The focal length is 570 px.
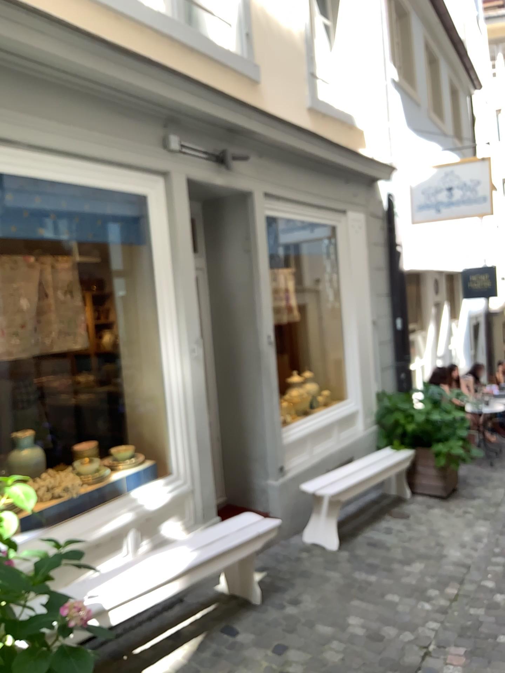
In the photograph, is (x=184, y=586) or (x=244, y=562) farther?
(x=244, y=562)

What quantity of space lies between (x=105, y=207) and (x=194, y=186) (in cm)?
77

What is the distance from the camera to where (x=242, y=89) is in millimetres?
4098

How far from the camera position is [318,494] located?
4.42 metres

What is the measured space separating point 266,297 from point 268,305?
7cm

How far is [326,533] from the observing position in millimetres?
4293

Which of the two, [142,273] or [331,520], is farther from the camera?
[331,520]

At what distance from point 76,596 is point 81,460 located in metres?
1.30

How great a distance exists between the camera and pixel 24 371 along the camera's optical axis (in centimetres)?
325

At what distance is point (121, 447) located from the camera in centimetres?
379

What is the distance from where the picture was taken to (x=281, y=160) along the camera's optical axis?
4723 mm

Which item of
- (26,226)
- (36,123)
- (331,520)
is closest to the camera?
(36,123)

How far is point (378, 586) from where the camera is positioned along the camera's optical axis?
3.65 meters

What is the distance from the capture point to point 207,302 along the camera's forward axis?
469 cm

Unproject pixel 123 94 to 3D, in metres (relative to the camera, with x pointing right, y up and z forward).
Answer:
(-0.72, 1.33, 3.18)

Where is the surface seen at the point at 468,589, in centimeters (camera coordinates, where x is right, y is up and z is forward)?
(137, -163, 366)

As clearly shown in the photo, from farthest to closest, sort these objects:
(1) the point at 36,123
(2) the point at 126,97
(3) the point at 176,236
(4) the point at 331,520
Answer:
(4) the point at 331,520, (3) the point at 176,236, (2) the point at 126,97, (1) the point at 36,123

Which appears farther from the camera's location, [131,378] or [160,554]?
[131,378]

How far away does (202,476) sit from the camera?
3.83m

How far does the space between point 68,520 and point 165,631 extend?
0.78m

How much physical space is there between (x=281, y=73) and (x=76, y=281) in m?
2.60

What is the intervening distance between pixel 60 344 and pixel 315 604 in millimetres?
2163

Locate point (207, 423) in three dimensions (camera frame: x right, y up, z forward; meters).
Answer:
(-0.37, -0.71, 4.60)
